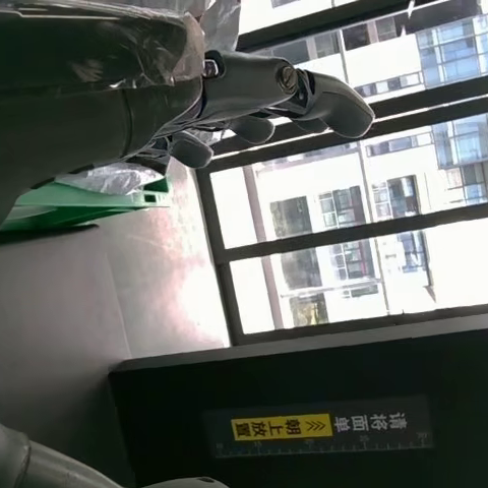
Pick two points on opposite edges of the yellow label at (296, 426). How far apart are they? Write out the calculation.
Actual span: about 9.0 cm
Edges: (233, 430), (331, 424)
Span in pixels = sqrt((331 - 233)^2 + (430 - 424)^2) = 98 px
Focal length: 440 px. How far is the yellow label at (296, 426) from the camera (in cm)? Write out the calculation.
Distance = focal length * actual span / span in pixels = 440 * 9.0 / 98 = 40.4 cm
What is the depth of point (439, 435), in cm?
35.7
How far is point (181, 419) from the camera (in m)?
0.414
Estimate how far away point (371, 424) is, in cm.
37.0
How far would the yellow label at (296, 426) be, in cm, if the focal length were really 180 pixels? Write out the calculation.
Distance = focal length * actual span / span in pixels = 180 * 9.0 / 98 = 16.5 cm
